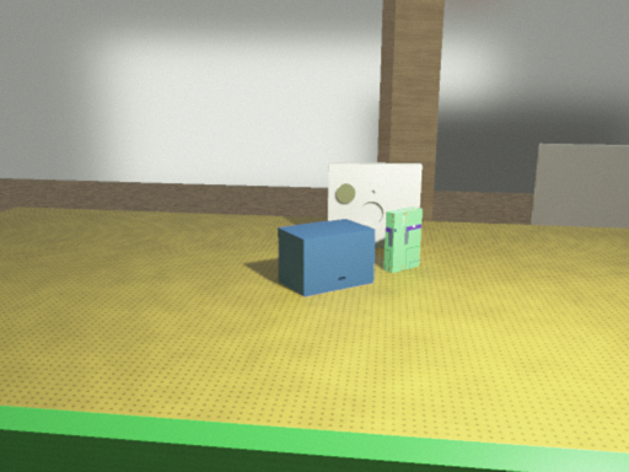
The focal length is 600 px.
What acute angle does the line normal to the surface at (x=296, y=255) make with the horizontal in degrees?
0
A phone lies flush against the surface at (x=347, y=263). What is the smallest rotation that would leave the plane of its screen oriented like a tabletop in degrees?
90
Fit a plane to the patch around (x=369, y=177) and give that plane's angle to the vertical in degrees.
0
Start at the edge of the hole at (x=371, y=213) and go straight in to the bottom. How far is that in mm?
8
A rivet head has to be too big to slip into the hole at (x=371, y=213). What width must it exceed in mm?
42
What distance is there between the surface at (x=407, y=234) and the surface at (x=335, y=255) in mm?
151
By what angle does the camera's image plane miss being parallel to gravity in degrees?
15
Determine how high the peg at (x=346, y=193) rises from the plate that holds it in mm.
7
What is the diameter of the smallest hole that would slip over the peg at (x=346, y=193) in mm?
34
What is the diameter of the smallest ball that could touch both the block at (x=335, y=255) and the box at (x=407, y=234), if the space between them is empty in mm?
50
